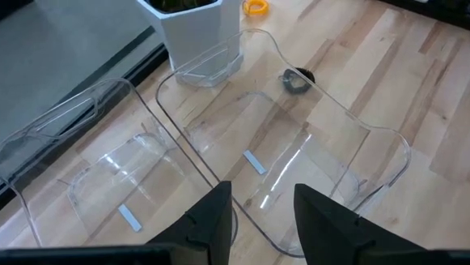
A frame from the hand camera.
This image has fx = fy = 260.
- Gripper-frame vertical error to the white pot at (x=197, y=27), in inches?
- 3.4 inches up
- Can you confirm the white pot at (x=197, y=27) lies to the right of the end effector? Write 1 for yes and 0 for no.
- 0
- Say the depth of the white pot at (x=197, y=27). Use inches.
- about 13.3 inches
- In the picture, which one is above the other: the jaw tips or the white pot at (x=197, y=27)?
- the white pot at (x=197, y=27)
